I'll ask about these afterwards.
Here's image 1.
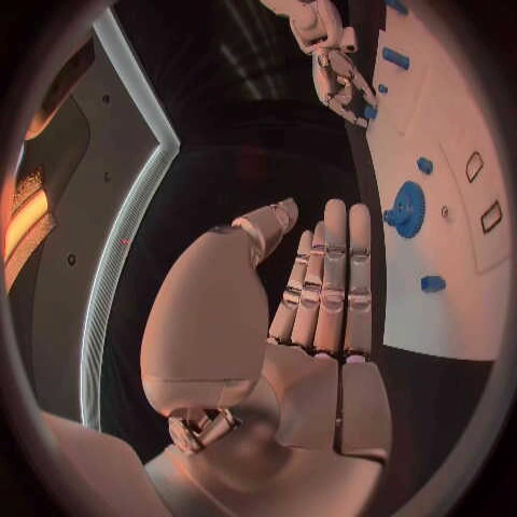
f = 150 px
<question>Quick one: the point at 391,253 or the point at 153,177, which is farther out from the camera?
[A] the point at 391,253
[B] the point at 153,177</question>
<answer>[B] the point at 153,177</answer>
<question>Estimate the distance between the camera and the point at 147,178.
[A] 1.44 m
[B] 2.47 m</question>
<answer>[A] 1.44 m</answer>
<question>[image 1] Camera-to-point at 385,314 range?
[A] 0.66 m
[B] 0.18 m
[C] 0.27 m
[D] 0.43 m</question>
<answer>[B] 0.18 m</answer>
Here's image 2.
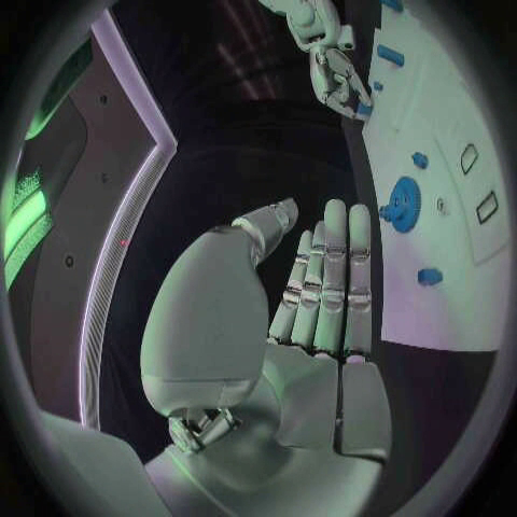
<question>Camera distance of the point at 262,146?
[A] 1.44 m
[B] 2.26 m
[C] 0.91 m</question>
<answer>[C] 0.91 m</answer>
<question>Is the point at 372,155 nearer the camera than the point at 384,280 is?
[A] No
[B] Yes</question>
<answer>[A] No</answer>
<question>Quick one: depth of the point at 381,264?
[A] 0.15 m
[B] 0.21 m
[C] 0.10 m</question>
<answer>[B] 0.21 m</answer>
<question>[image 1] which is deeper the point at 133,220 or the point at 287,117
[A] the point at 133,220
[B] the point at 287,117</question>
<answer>[A] the point at 133,220</answer>
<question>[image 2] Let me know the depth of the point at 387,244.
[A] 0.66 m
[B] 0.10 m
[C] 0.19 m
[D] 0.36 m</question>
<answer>[C] 0.19 m</answer>
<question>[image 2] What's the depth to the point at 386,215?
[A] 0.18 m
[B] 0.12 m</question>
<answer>[A] 0.18 m</answer>
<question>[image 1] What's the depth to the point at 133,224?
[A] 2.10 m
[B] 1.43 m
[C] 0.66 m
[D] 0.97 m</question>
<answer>[B] 1.43 m</answer>
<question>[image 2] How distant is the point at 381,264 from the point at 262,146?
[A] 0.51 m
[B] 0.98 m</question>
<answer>[B] 0.98 m</answer>
